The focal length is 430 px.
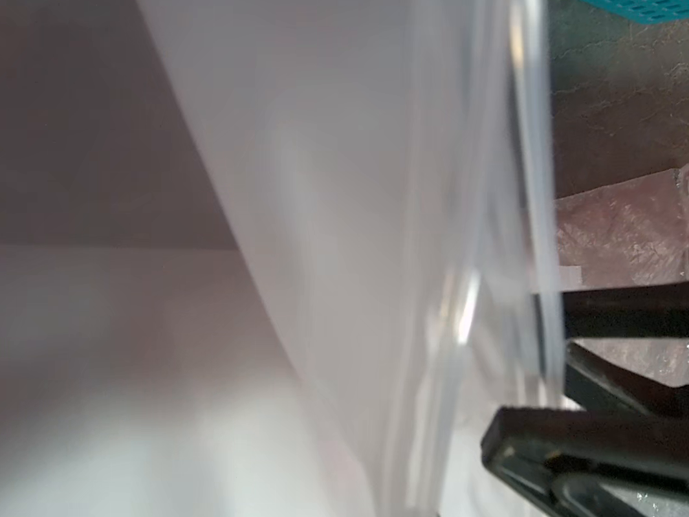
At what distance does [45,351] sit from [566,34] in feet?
0.842

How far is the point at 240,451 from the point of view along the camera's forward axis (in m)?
0.147

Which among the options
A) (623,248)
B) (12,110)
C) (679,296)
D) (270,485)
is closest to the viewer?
(679,296)

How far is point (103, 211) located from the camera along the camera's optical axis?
137 millimetres

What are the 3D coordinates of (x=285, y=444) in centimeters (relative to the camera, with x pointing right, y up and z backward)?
(-1.9, -6.1, -15.3)

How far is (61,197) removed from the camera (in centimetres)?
13.3

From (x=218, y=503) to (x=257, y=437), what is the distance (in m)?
0.021

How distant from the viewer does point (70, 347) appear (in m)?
0.132

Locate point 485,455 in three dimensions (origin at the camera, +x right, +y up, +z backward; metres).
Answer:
(0.029, -0.037, -0.082)

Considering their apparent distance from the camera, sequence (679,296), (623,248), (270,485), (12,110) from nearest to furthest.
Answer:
(679,296) → (12,110) → (270,485) → (623,248)

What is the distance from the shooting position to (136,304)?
0.139 m

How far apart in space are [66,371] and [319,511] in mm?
91

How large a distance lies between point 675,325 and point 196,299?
0.131 metres

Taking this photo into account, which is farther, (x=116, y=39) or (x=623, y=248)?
(x=623, y=248)

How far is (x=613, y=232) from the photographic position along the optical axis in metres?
0.240

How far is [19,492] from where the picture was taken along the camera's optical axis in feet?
0.416

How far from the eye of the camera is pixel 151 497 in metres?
0.138

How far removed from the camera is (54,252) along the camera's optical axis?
132 mm

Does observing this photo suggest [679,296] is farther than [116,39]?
No

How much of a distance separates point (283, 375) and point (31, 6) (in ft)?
0.384

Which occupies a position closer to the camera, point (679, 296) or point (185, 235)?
point (679, 296)

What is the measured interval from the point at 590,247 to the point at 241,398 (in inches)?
7.86

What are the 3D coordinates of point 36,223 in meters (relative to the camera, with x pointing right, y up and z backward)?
(-0.079, 0.008, -0.131)
